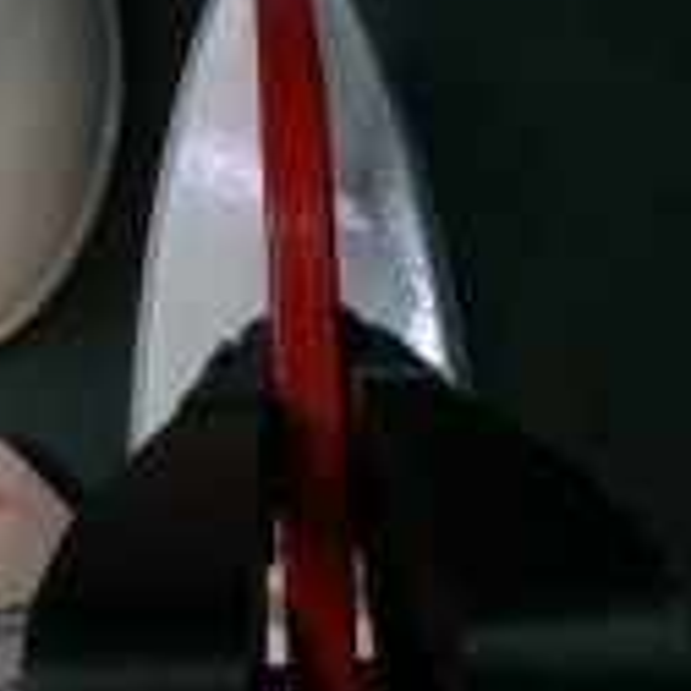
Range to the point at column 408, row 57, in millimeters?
250 millimeters
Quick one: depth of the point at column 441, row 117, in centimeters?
25.0 centimeters
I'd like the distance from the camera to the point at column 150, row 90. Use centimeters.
25.8 centimeters
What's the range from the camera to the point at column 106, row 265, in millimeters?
261 millimeters
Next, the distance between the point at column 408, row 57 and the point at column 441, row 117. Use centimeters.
1.7 centimeters
